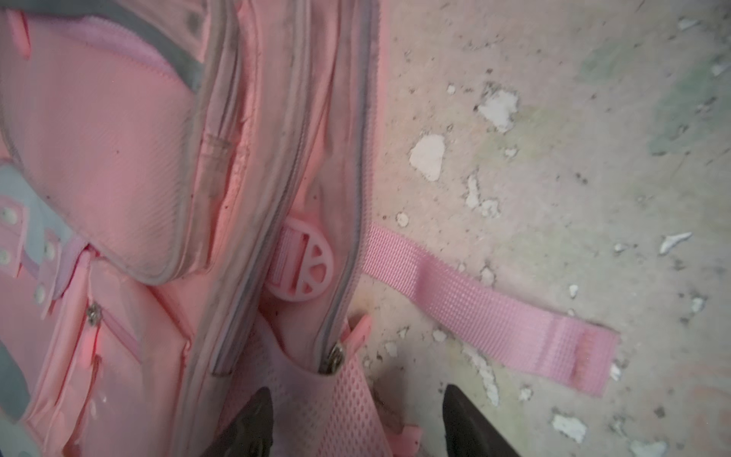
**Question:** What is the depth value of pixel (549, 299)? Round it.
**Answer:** 11 cm

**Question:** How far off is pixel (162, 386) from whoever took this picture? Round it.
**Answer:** 11 cm

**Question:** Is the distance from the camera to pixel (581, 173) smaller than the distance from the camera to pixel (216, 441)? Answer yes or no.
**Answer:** no

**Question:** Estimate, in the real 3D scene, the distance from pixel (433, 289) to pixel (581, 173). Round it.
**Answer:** 8 cm

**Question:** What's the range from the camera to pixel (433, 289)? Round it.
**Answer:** 13 cm

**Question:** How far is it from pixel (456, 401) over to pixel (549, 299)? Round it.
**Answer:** 6 cm

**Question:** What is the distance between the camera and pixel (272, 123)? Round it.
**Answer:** 10 cm

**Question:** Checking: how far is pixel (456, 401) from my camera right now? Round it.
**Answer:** 8 cm

